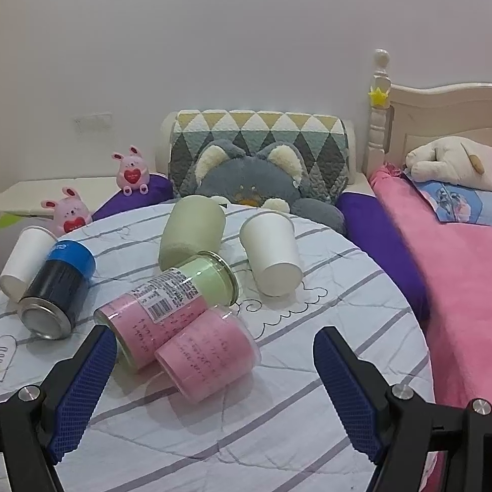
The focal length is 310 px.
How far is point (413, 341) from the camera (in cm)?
26.9
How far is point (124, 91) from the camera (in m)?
1.229
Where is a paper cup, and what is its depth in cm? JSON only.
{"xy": [268, 233], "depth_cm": 35.7}
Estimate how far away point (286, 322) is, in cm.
31.4
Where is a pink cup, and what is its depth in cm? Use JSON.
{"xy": [214, 351], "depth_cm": 22.6}
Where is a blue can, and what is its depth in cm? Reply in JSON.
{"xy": [49, 308], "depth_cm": 27.5}
